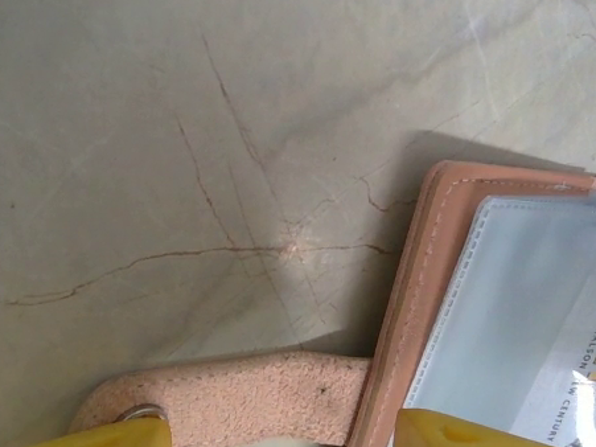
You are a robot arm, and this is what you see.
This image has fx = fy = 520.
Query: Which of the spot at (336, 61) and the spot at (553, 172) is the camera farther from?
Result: The spot at (553, 172)
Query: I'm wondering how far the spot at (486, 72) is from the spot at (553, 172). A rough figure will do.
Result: 3 cm
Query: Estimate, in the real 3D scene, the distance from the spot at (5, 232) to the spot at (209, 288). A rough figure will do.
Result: 3 cm
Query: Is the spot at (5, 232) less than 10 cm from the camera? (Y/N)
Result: Y
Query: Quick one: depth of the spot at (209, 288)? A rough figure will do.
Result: 9 cm
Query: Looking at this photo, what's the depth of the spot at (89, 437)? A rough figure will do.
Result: 8 cm
